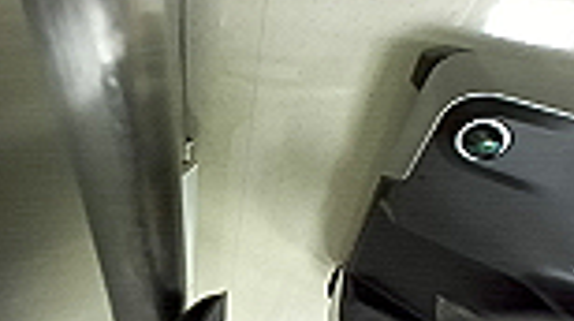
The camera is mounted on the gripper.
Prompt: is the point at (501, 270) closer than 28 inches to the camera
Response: Yes.

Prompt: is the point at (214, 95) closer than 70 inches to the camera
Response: Yes.

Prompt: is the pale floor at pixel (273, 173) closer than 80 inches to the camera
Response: Yes.

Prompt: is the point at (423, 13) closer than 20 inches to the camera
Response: No.

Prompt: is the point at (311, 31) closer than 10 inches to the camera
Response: No.

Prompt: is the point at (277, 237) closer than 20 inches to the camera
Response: No.

